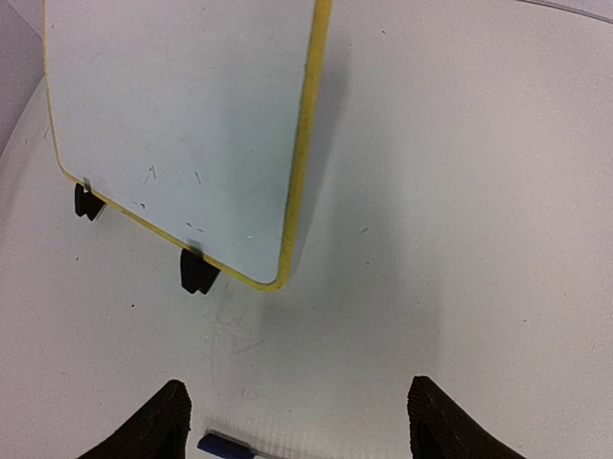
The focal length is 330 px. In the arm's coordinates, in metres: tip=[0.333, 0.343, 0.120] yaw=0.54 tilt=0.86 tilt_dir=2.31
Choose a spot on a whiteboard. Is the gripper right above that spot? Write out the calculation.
Whiteboard: pixel (175, 109)
Spot straight below the gripper: (343, 373)
Offset right in the picture ~ -0.082 m
Offset up in the picture ~ 0.147 m
Picture right, in the arm's axes = (cos(yaw), sin(yaw)) = (cos(0.54), sin(0.54)) = (0.858, 0.514)
Picture up, in the arm's axes = (-sin(yaw), cos(yaw)) = (-0.514, 0.858)
Move = offset right * picture right + offset up * picture up = -0.082 * (0.858, 0.514) + 0.147 * (-0.514, 0.858) = (-0.146, 0.084) m
Goal = tip + move = (0.333, 0.343) + (-0.146, 0.084) = (0.187, 0.427) m
Length of the move = sqrt((-0.146)**2 + 0.084**2) = 0.168 m
Lined up (within 0.02 m)? 0.168 >= 0.02, so no
